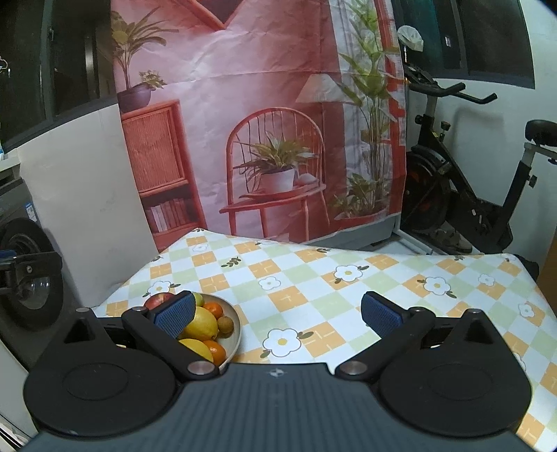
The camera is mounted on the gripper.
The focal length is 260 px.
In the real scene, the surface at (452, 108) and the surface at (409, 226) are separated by 29.9 inches, point to point.
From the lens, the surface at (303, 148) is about 38.5 inches away.
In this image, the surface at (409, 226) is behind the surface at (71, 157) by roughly 19.0 inches.
